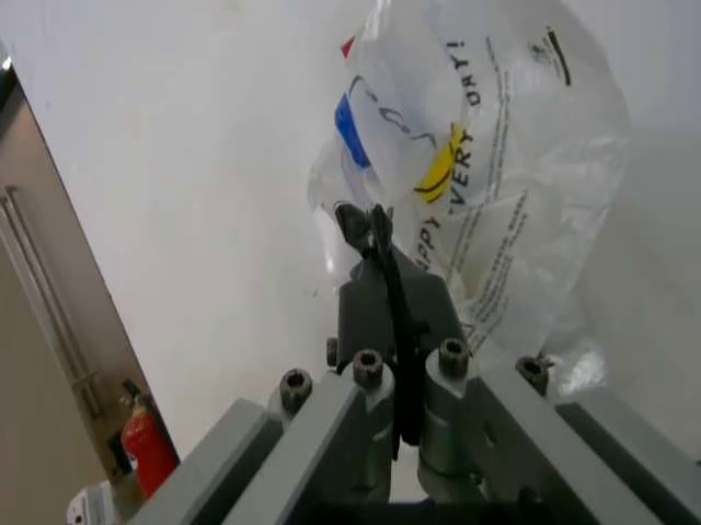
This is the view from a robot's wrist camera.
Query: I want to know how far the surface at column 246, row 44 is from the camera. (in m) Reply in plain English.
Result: The range from the camera to the surface at column 246, row 44 is 0.624 m.
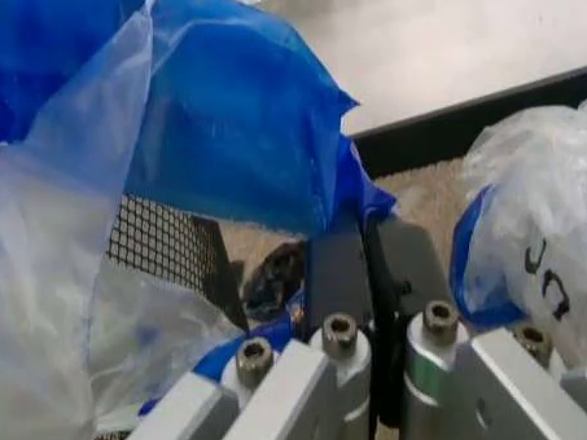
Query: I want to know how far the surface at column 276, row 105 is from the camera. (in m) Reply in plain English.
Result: The range from the camera to the surface at column 276, row 105 is 0.116 m.
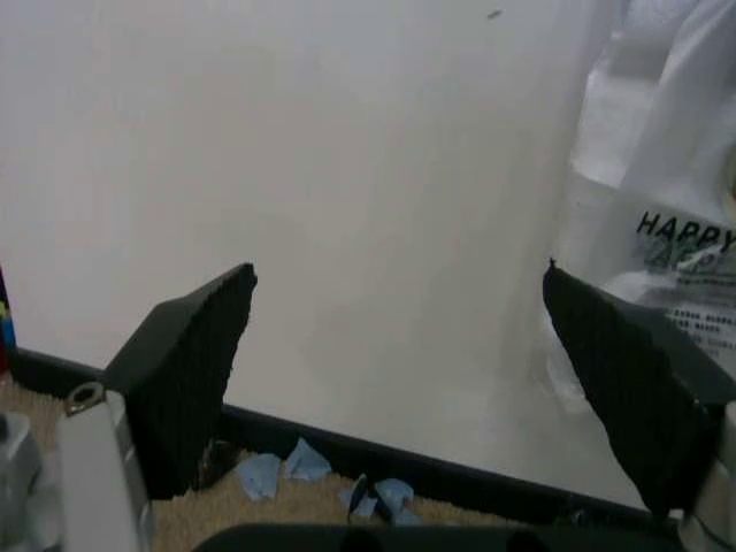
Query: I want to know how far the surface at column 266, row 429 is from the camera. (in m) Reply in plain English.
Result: The range from the camera to the surface at column 266, row 429 is 0.484 m.
